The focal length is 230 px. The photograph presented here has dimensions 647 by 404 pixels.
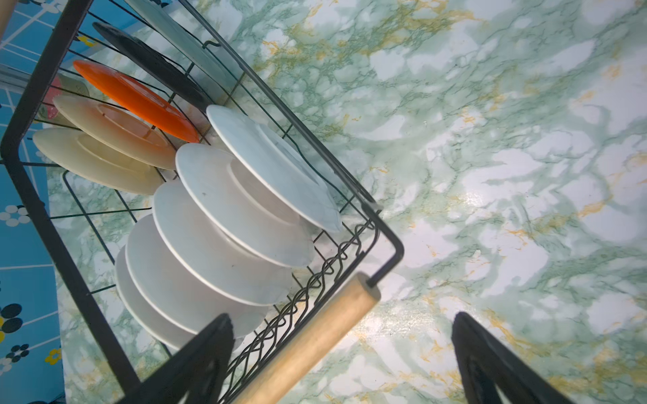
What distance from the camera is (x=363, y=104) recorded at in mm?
323

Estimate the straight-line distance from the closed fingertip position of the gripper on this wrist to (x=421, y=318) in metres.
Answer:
0.249

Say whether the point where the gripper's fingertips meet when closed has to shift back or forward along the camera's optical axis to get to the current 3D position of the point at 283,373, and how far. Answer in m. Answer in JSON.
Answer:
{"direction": "forward", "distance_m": 0.049}

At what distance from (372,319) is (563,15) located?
1.381ft

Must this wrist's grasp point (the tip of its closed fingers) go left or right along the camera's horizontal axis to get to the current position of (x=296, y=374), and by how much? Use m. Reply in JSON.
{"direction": "left", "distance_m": 0.028}

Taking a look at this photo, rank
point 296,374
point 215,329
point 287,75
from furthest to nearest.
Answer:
point 287,75, point 296,374, point 215,329

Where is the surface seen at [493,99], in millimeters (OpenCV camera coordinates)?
(187, -112, 279)

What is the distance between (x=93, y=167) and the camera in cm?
27.1

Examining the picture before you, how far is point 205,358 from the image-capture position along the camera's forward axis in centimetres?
8.0

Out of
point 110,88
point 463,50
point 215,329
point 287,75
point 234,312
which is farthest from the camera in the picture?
point 287,75

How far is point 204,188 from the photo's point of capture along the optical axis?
17.8 centimetres

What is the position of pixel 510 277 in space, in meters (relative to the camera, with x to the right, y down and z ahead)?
(0.201, 0.091, 0.270)

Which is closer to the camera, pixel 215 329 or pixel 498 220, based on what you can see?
pixel 215 329

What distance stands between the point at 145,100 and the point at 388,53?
0.314m

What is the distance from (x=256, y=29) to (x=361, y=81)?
0.674 ft

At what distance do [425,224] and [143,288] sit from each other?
295 mm

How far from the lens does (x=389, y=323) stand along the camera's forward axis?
1.010ft

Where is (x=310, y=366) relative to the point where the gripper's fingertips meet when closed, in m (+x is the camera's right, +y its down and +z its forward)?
(-0.019, 0.051, 0.049)

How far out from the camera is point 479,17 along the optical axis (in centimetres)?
28.5

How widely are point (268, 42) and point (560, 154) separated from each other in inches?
16.90

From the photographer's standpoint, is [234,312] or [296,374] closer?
[296,374]

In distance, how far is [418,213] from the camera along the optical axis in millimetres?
299

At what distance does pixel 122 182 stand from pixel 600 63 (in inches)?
23.17

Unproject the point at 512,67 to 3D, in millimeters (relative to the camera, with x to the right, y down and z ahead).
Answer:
(206, -148, 274)

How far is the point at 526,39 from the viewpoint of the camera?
10.66 inches

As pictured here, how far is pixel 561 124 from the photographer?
260mm

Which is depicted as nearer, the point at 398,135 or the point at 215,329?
the point at 215,329
